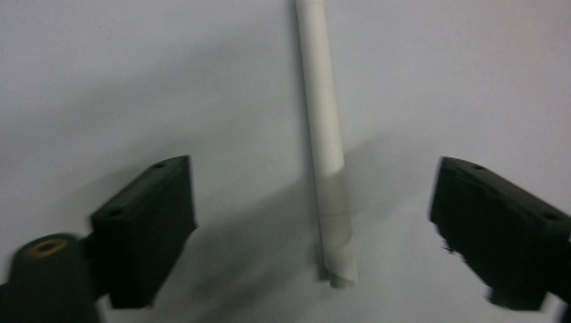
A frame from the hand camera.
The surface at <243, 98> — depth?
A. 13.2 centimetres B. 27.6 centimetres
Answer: A
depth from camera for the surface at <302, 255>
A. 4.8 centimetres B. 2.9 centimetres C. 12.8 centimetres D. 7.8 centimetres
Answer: C
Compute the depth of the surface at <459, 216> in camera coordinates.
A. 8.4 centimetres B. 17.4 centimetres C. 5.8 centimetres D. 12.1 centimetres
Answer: A
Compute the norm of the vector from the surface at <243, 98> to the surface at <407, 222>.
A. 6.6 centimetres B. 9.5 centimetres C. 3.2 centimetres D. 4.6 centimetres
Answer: B
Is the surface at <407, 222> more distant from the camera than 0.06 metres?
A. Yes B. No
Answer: A
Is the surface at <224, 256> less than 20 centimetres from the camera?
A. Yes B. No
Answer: A
